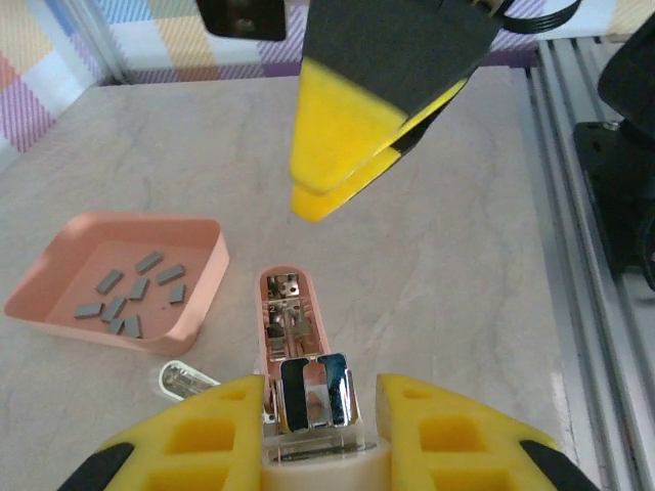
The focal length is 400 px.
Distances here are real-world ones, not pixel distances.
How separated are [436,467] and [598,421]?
0.288 meters

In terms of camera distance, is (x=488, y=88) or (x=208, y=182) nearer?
(x=208, y=182)

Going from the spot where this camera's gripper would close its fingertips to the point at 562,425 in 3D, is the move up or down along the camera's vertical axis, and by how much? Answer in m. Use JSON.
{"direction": "down", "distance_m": 0.085}

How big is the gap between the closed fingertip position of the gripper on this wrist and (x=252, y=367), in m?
0.253

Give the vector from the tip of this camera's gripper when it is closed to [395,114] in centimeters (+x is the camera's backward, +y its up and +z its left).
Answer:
(-2.2, 7.3, -2.0)

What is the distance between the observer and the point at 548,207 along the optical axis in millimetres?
402

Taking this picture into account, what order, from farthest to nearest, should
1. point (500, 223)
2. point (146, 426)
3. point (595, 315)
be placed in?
point (500, 223)
point (595, 315)
point (146, 426)

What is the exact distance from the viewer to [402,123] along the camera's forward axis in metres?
0.116

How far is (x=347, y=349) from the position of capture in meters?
0.328

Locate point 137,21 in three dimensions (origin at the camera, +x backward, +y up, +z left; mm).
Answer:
(-698, 395, 323)

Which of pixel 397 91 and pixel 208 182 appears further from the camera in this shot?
pixel 208 182

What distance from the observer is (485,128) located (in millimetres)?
481

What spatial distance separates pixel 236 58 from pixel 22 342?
56.0cm

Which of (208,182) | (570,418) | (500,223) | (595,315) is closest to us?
(570,418)

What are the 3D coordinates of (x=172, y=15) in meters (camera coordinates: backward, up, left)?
(-0.678, 0.394, 0.254)

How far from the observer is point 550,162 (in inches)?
17.31

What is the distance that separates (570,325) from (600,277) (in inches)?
1.96

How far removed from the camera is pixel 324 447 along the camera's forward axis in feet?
0.252

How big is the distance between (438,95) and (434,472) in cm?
9.8

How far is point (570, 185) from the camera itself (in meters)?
0.411

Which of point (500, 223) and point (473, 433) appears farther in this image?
point (500, 223)

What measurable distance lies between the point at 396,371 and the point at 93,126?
60.4 cm

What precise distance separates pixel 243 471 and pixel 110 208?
0.507 meters

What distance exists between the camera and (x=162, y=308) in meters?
0.380

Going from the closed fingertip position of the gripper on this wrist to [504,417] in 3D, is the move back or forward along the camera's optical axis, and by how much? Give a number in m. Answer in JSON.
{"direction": "back", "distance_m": 0.022}

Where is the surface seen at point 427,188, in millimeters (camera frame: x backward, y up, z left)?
(-431, 62, -113)

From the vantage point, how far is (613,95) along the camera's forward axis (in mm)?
315
